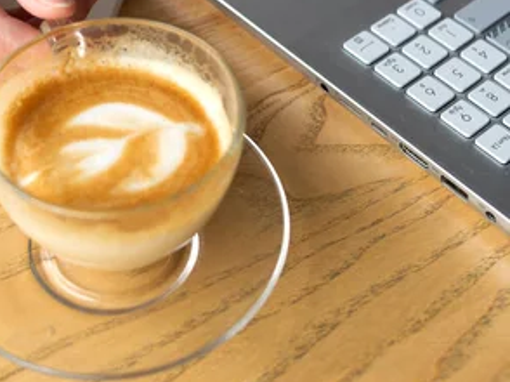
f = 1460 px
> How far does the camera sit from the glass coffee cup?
about 21.5 inches
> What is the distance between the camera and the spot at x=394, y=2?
about 25.3 inches
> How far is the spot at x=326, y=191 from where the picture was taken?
about 23.1 inches
